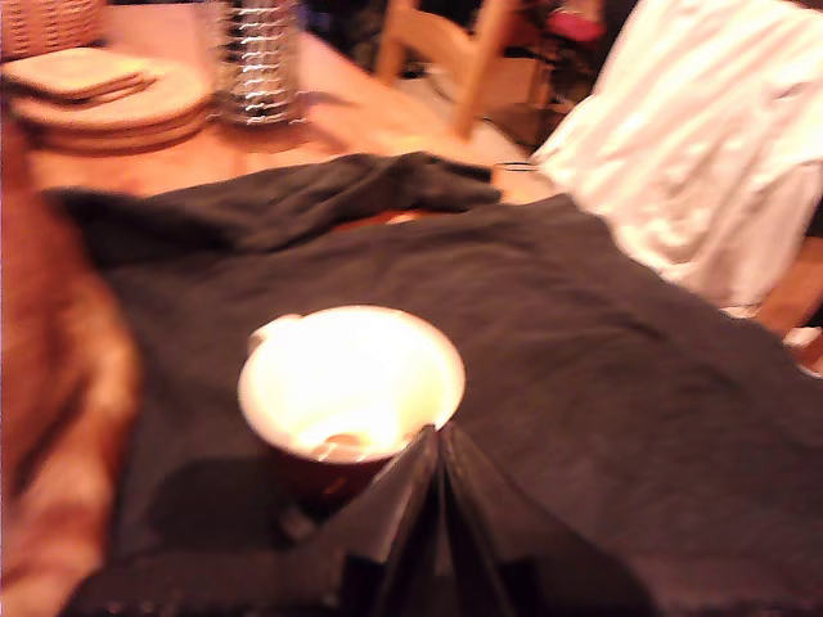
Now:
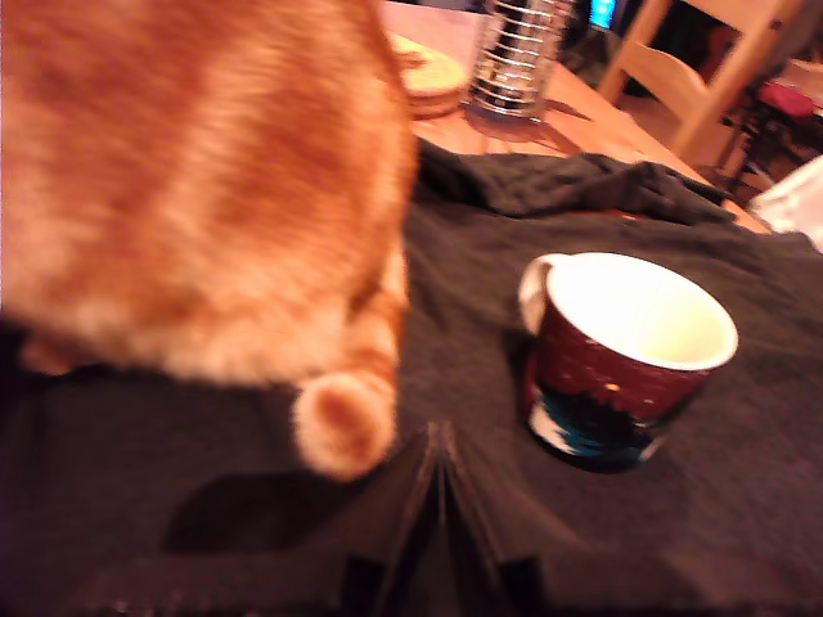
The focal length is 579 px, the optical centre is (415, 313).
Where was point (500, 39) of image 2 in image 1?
[231, 45]
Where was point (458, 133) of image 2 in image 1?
[209, 155]
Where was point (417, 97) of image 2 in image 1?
[151, 124]
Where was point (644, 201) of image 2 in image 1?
[412, 197]
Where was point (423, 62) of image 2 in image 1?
[154, 81]
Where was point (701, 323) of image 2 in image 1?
[432, 370]
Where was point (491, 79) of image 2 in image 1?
[233, 88]
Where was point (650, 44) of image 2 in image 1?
[418, 6]
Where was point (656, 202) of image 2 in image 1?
[423, 196]
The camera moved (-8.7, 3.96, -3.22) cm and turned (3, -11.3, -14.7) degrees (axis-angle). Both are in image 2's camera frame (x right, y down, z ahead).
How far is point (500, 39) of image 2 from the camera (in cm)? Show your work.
Same point in image 1: (231, 45)
Lens distortion: small
Corrected for the turn = (231, 45) rotated by (-3, 11.3, 14.7) degrees = (418, 67)
Disparity in x = 418 - 500 = -82 px
Pixels from centre = 418 - 415 = 3 px
Depth = (focal length * move right - pixels from centre * move ahead) / disparity = (579 * (-8.7) - 3 * (-3.22)) / (-82) = (-5037.3 - (-9.66)) / (-82) = -5027.64 / (-82) = 61.3 cm
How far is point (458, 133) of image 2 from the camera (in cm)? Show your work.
Same point in image 1: (209, 155)
Lens distortion: small
Corrected for the turn = (209, 155) rotated by (-3, 11.3, 14.7) degrees = (371, 163)
Disparity in x = 371 - 458 = -87 px
Pixels from centre = 371 - 415 = -44 px
Depth = (focal length * move right - pixels from centre * move ahead) / disparity = (579 * (-8.7) - (-44) * (-3.22)) / (-87) = (-5037.3 - 141.68) / (-87) = -5178.98 / (-87) = 59.5 cm
